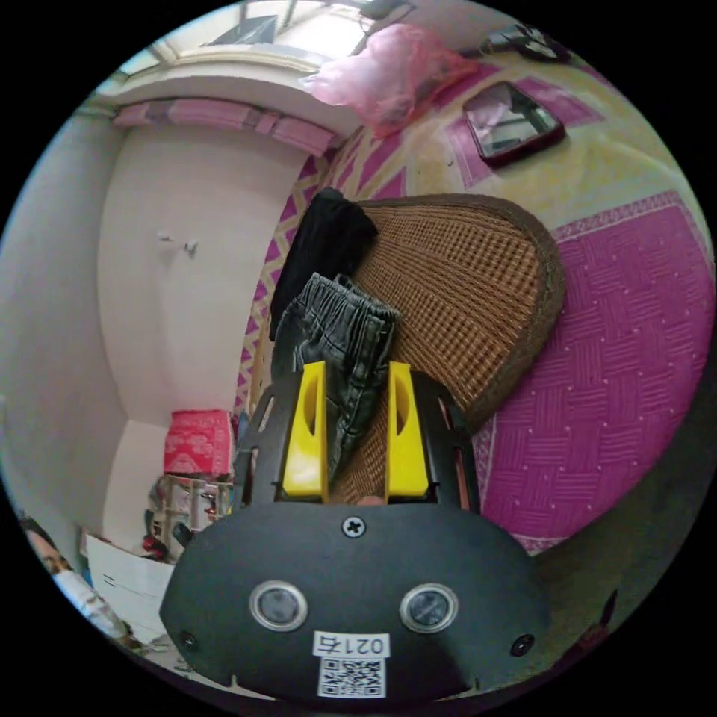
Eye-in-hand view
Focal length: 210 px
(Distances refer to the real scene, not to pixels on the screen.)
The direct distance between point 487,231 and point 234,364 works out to 3.08 metres.
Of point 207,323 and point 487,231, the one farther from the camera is point 207,323.
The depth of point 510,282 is 0.13 metres.
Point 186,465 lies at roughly 2.30 metres from the camera.
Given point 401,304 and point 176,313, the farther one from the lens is point 176,313.
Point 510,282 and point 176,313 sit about 2.92 metres from each other.
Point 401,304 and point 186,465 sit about 3.68 metres from each other.
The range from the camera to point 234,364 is 2.61 metres.
